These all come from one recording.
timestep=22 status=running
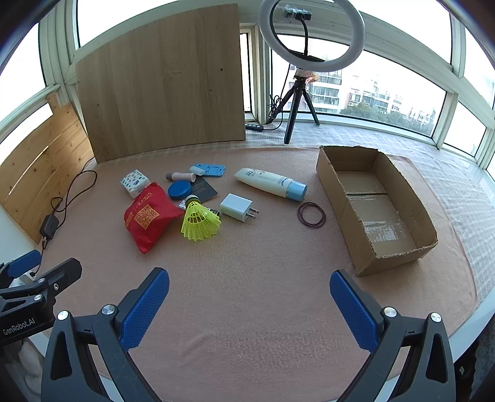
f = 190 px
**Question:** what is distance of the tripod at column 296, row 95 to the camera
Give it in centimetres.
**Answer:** 43.3

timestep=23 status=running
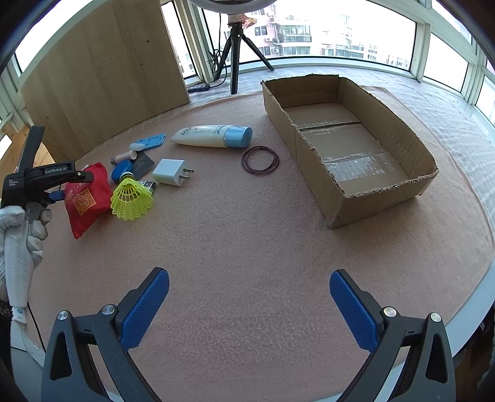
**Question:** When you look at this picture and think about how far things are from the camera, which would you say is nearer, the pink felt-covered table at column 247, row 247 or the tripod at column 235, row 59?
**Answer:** pink felt-covered table

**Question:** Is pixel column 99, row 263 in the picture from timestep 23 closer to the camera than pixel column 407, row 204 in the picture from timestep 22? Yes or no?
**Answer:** Yes.

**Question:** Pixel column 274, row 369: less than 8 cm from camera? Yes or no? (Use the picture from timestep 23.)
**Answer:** No.

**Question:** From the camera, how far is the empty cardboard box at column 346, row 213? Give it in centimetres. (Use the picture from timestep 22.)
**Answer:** 27.1

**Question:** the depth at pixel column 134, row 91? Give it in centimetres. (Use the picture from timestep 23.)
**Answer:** 34.1

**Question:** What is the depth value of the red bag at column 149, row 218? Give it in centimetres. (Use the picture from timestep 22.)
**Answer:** 28.3

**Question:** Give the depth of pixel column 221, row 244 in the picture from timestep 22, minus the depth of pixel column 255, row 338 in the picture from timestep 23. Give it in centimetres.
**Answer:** 14.4

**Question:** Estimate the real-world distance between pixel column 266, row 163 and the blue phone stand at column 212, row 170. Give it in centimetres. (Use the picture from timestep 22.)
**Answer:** 12.6

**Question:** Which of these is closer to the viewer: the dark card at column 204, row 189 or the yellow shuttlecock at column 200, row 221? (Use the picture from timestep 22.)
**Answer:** yellow shuttlecock

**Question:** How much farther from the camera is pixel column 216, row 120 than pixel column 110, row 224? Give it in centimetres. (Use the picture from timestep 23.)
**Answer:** 8.1

